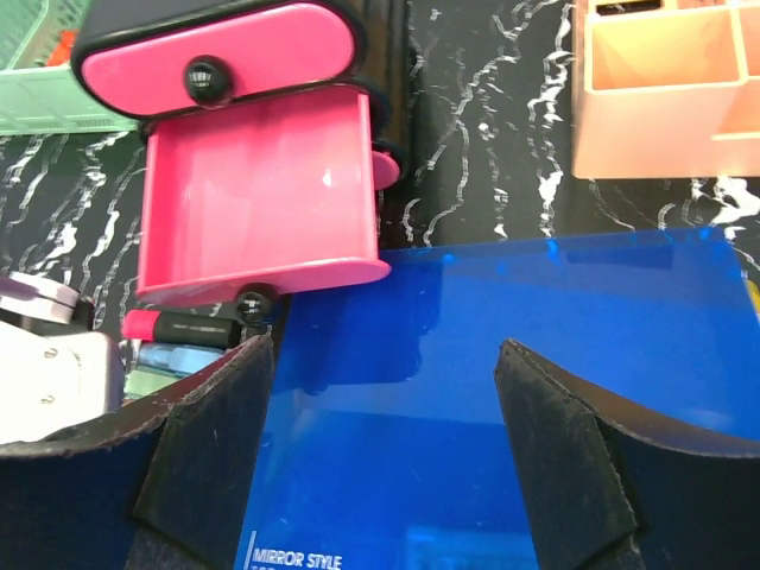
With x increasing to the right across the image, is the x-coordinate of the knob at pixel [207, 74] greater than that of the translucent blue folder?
no
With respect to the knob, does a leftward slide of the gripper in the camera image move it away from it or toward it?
toward it
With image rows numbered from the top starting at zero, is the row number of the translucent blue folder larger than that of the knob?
yes
